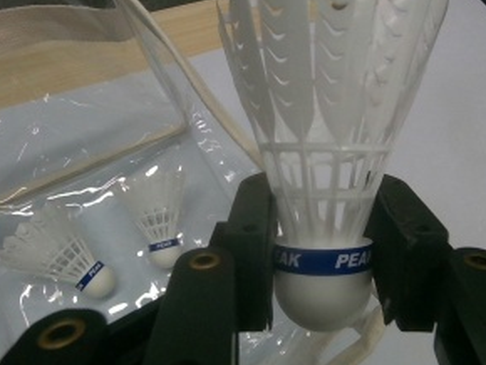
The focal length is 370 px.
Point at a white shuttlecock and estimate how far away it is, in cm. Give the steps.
Location: (44, 251)
Endpoints: (52, 277), (71, 224)
Apparent span = sqrt((71 - 52)^2 + (277 - 224)^2) = 56 px
Physical span ≈ 4.3 cm
Distance from the camera = focal length * physical span / apparent span = 370 * 4.3 / 56 = 28.4 cm
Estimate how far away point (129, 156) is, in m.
0.355
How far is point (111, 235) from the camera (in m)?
0.325
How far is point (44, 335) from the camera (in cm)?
5.5
